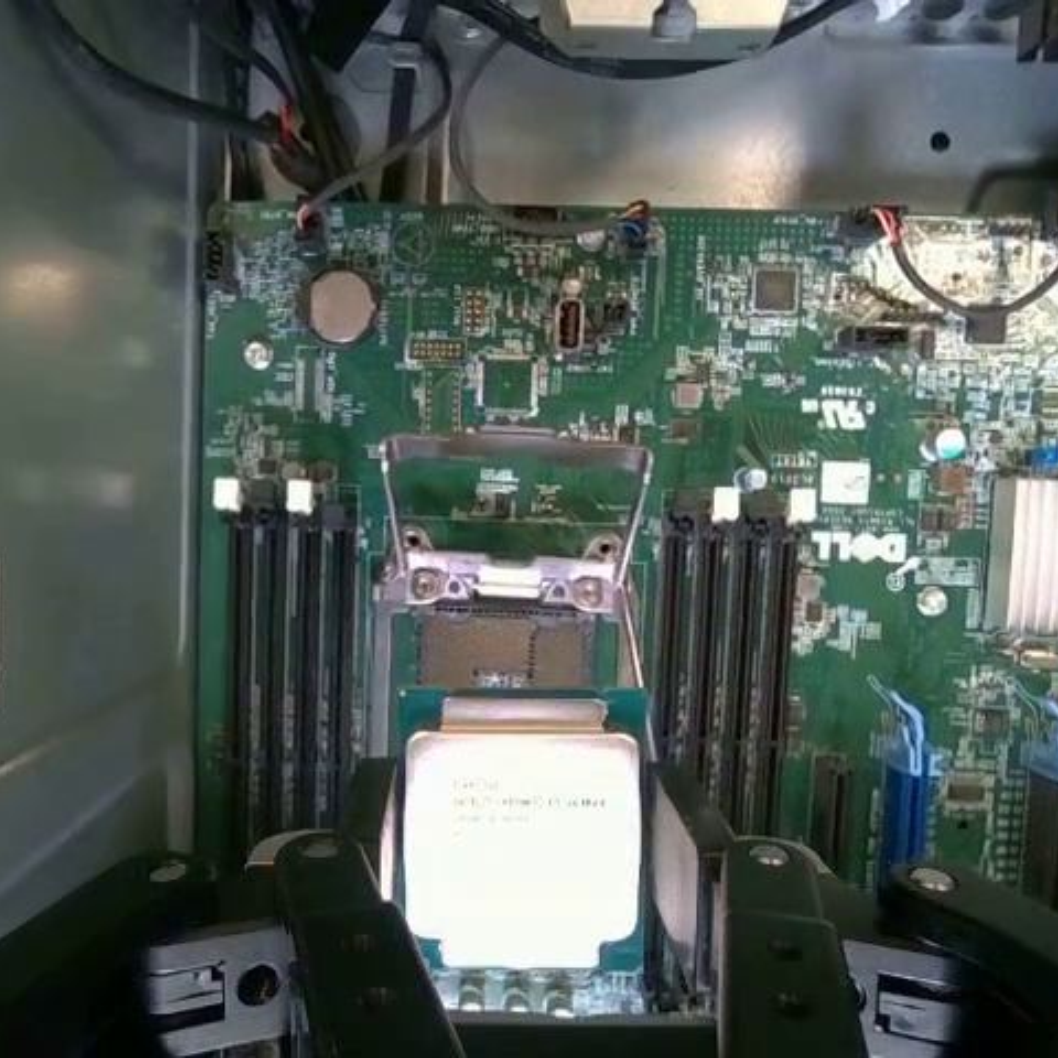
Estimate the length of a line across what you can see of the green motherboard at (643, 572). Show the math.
True span ≈ 23.1 cm
Opposite edges: (201, 557), (1033, 587)
Apparent span = √((1033 - 201)² + (587 - 557)²) = 833 px
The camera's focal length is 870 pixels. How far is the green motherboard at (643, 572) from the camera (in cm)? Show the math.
Depth = focal length × true span / apparent span = 870 × 23.1 / 833 = 24.1 cm
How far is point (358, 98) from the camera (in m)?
0.262
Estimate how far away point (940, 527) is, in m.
0.241
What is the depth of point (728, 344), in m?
0.243
